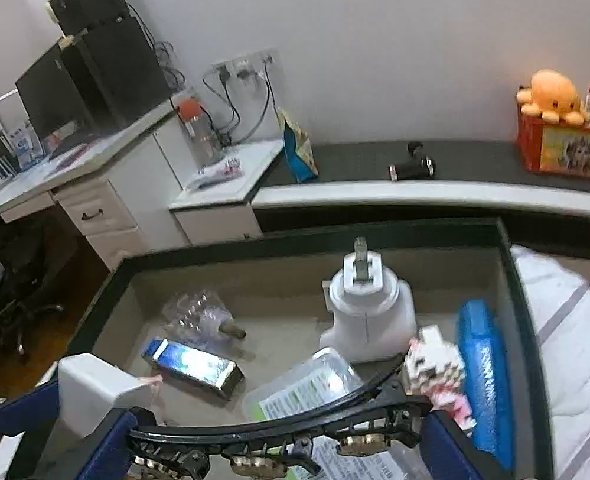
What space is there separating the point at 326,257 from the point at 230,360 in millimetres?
93

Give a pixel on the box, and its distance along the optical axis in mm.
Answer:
(528,323), 135 mm

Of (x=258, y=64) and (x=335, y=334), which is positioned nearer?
(x=335, y=334)

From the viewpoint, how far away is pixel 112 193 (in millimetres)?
962

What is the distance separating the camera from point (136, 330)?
10.75 inches

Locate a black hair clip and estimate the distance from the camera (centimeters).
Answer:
[283,435], 9.1 centimeters

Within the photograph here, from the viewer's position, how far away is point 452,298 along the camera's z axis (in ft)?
0.701

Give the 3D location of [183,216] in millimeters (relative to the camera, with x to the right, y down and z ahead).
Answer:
(-360, -84, 1159)

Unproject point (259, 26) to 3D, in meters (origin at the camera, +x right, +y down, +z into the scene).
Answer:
(-0.102, -0.708, 1.043)

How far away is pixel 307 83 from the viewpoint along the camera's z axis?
113.4 centimetres

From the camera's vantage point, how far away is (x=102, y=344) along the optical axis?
0.779ft

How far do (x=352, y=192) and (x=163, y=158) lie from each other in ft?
2.067

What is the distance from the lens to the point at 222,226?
1.140m

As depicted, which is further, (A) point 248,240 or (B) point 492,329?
(A) point 248,240

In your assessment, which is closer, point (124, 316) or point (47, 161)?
point (124, 316)

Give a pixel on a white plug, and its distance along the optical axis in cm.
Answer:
[366, 305], 17.9 cm

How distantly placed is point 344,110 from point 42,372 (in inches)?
66.88

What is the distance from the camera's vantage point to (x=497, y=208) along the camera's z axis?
2.568 ft

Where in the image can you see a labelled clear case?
[336,459]

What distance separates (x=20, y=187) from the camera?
124.9 centimetres

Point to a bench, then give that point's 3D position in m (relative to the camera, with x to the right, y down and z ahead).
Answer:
(460, 187), at (0.416, -0.148, 0.852)

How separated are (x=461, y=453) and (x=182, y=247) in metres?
0.228
